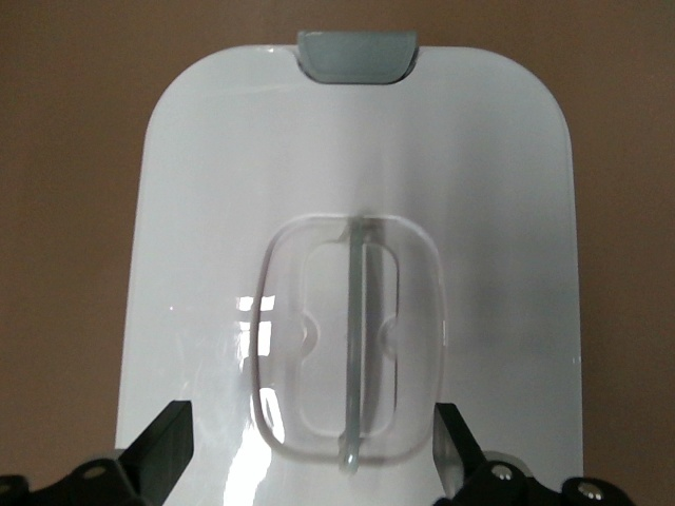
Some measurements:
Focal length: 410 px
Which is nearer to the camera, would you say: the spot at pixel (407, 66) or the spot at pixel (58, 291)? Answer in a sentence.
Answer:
That's the spot at pixel (407, 66).
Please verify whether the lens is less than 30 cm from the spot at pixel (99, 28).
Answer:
no
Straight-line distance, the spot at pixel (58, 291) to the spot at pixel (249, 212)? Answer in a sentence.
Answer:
It's about 22.8 cm.
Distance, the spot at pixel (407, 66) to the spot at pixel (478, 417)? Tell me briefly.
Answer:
About 18.0 cm apart.
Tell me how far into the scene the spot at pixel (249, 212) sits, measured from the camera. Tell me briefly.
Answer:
Maybe 21.0 cm.
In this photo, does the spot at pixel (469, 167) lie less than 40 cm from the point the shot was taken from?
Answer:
yes
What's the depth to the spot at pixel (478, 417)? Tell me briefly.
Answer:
Somewhere near 19.4 cm.
